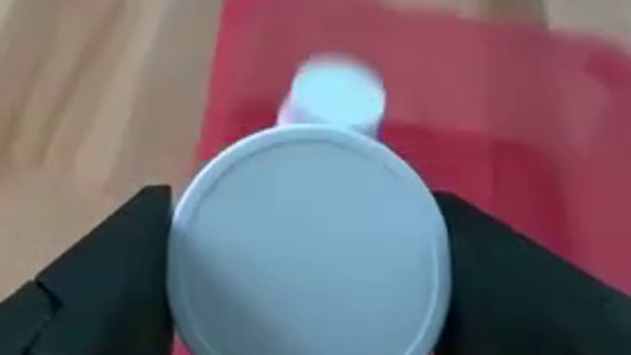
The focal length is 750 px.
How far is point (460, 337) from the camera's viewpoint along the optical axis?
0.095 metres

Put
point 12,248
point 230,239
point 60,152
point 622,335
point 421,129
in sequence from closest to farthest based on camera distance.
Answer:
1. point 622,335
2. point 230,239
3. point 12,248
4. point 60,152
5. point 421,129

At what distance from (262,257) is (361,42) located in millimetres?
254

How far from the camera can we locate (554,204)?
363 millimetres

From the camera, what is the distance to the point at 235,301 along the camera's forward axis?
0.301 ft

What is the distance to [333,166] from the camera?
93mm

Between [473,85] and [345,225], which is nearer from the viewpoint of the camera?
[345,225]

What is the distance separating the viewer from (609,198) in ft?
1.106

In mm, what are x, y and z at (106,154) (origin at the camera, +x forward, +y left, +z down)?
(330, 95, -10)

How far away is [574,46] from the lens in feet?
1.097

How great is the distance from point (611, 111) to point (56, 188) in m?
0.246

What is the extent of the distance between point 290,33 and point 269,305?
0.252m

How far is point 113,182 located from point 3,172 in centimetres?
4.8

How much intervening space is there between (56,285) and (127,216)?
0.069 feet

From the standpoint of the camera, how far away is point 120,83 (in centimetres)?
35.4

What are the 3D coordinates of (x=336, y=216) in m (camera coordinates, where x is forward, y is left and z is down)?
(0.092, -0.002, 0.005)

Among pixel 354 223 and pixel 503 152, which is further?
pixel 503 152

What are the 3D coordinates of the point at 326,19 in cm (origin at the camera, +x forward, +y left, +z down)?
(32.4, -0.5, -7.0)

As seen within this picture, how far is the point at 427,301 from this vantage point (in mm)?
93

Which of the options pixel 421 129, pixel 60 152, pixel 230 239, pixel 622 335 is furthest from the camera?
pixel 421 129

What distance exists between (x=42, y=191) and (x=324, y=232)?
25.0 cm

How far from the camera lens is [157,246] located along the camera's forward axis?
0.089 m

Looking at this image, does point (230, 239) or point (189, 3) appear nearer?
point (230, 239)
